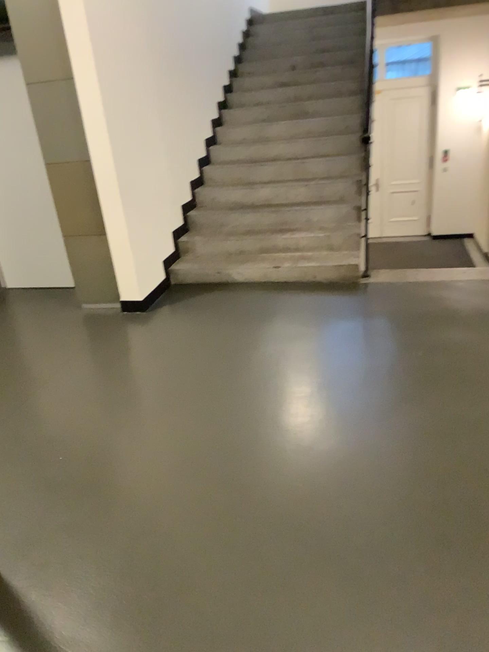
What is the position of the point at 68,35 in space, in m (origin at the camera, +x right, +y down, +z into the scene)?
(-1.03, -1.67, 3.18)

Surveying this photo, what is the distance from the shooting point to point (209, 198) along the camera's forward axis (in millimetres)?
4980

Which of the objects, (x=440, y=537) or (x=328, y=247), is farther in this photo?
(x=328, y=247)

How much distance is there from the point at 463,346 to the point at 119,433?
6.21 feet

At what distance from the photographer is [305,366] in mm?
2939

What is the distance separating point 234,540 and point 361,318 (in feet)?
6.25

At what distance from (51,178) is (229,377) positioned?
2053 millimetres

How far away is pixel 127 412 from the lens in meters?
2.69

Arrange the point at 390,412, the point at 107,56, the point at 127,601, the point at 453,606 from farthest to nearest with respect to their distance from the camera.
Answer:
the point at 107,56
the point at 390,412
the point at 127,601
the point at 453,606

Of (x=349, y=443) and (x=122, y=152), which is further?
(x=122, y=152)

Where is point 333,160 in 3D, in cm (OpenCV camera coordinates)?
(82, -145, 492)

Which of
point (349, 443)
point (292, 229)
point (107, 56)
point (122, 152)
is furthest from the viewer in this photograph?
point (292, 229)

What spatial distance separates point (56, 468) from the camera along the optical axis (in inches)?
92.0

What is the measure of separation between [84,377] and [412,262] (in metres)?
2.74

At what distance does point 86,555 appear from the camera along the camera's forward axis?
6.17 ft

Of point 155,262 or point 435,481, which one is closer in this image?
point 435,481

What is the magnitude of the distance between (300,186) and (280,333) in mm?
1997

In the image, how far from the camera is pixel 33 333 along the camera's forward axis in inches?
148

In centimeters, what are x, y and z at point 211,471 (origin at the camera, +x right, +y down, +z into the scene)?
(-13, 63, 224)

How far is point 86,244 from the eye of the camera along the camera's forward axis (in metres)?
3.89

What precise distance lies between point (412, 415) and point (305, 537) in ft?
2.84

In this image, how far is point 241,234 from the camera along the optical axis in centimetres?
458

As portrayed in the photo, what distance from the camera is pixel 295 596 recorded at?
1.66 metres
